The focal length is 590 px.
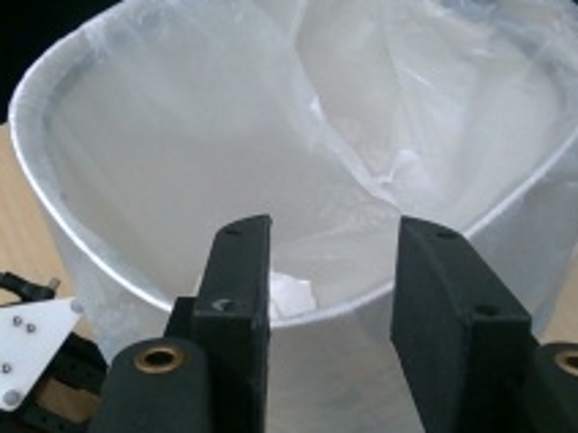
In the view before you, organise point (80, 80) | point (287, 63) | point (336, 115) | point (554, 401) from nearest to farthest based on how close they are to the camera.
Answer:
point (554, 401), point (80, 80), point (287, 63), point (336, 115)

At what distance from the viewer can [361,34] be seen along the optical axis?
0.308 meters

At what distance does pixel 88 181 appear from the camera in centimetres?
24.7

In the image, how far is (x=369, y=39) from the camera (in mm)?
307

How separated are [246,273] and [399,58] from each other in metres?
0.235

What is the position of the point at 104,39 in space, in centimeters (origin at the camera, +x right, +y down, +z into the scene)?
(-7.9, -7.6, 25.1)

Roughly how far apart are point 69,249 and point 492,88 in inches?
7.59

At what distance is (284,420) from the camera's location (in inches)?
7.66

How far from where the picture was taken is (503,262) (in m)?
0.181

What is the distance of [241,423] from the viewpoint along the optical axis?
76 millimetres

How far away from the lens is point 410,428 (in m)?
0.217

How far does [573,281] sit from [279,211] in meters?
0.246

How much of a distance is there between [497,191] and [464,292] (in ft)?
0.694

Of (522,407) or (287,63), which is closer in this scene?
(522,407)

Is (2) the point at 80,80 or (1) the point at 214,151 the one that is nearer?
(2) the point at 80,80

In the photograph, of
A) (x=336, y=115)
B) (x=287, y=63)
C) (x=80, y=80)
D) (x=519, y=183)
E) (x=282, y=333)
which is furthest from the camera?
(x=336, y=115)

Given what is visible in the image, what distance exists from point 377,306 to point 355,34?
0.626 feet

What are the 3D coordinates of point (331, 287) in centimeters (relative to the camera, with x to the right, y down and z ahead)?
(2.2, 3.8, 31.5)

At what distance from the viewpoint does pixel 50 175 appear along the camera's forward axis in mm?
199

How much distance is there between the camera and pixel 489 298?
0.078 metres

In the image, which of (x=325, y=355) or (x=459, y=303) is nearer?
(x=459, y=303)

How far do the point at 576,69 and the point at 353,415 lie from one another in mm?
149

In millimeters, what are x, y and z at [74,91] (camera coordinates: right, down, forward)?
(-89, -52, 245)
